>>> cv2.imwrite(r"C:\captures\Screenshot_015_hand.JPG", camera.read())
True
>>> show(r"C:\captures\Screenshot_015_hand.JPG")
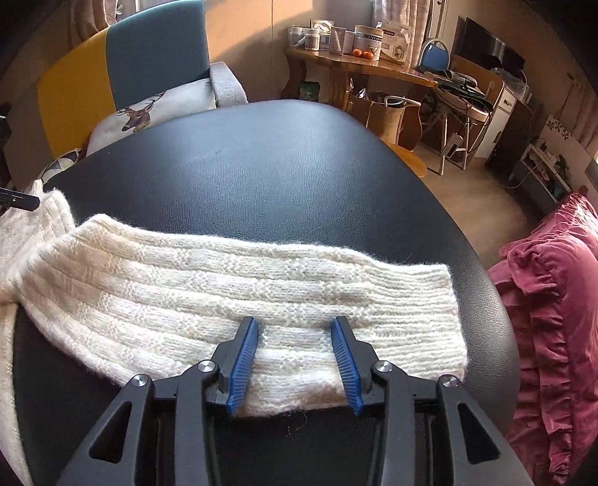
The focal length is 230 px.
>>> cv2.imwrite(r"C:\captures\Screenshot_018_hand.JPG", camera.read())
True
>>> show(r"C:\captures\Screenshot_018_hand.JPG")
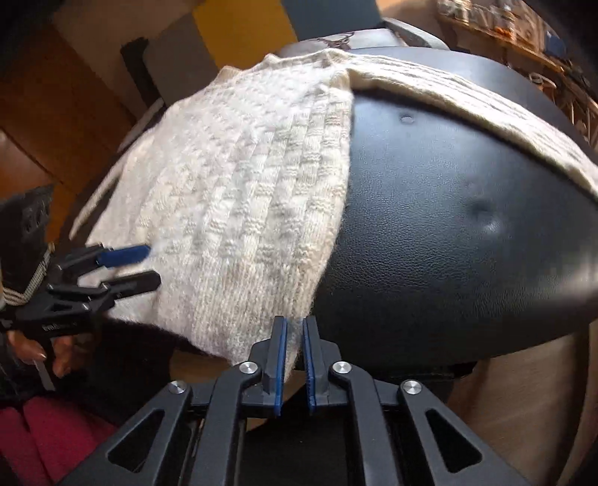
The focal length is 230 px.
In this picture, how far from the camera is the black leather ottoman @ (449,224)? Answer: 13.0 centimetres
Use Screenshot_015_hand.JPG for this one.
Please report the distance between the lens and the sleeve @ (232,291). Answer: 13.7 centimetres
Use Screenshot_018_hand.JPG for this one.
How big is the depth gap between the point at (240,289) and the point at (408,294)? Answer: 2.7 centimetres
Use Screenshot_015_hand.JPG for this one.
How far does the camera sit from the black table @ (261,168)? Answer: 21.2 centimetres
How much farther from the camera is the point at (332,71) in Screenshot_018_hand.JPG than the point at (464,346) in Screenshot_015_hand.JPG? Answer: 11.0 centimetres
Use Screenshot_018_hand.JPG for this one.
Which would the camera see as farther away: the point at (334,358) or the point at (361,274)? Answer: the point at (361,274)
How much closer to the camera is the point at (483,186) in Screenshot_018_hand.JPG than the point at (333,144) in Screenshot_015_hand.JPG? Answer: 11.3 centimetres
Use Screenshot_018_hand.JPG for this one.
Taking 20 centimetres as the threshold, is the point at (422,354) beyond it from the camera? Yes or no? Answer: no
